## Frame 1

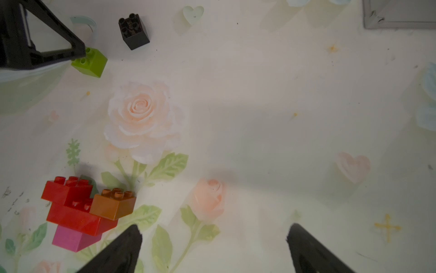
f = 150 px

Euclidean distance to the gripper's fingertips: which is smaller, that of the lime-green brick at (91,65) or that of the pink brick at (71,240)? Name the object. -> pink brick
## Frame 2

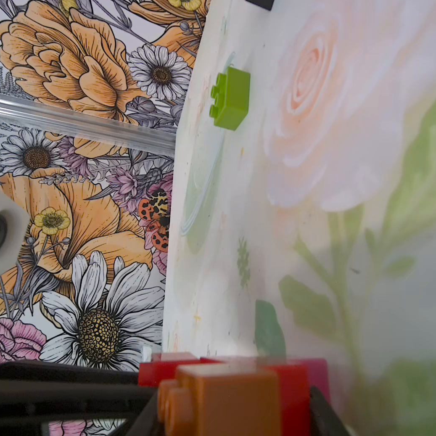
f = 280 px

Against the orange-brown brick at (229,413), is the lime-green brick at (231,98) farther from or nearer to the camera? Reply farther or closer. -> farther
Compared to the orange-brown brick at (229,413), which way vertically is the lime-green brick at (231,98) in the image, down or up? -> up
